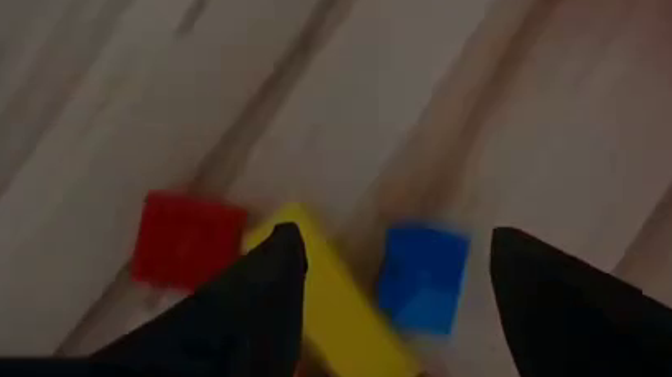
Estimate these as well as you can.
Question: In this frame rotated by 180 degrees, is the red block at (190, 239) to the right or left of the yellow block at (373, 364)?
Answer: right

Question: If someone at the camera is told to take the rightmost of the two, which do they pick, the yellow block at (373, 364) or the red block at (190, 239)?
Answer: the yellow block

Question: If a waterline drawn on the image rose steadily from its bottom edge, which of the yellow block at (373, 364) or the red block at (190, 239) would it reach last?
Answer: the red block

